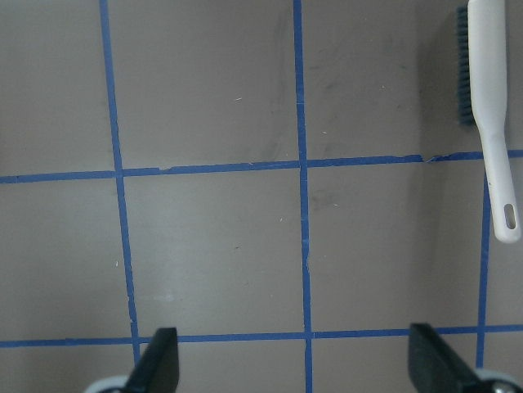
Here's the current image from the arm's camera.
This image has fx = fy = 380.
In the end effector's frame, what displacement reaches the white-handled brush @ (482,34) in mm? 224 to the right; 207 up; 275 forward
